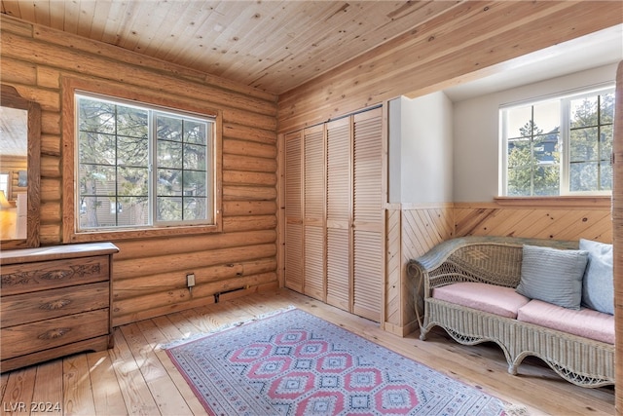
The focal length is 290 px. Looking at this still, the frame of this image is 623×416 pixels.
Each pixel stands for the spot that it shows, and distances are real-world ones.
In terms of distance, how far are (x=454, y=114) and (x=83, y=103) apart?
13.0 feet

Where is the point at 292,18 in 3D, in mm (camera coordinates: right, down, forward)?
(-156, -1562, 2406)

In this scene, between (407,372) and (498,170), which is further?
(498,170)

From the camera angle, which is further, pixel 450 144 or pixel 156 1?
pixel 450 144

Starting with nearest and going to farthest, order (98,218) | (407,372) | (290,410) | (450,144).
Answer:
(290,410) → (407,372) → (98,218) → (450,144)

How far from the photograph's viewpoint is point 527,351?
2066mm

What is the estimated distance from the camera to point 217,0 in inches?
86.6

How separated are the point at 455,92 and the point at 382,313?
8.28 feet

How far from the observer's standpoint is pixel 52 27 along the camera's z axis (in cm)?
255

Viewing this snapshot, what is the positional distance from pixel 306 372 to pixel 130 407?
1110 millimetres

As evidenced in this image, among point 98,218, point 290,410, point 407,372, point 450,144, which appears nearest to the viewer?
point 290,410

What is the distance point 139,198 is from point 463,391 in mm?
3332

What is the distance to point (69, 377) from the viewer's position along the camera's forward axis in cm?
206

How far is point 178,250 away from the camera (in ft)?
10.8

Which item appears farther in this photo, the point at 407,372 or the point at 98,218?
the point at 98,218

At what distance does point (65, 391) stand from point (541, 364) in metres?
3.38

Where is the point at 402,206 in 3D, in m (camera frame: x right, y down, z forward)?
(0.84, -0.02, 2.71)

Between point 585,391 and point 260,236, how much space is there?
3348mm

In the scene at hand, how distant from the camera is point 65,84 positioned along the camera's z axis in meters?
2.61

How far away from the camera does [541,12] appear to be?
1.89 metres

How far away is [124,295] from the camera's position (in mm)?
2936

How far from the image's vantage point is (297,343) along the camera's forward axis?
2.54 metres

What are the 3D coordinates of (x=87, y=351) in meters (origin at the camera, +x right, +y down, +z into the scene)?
(-1.83, 1.17, 2.39)
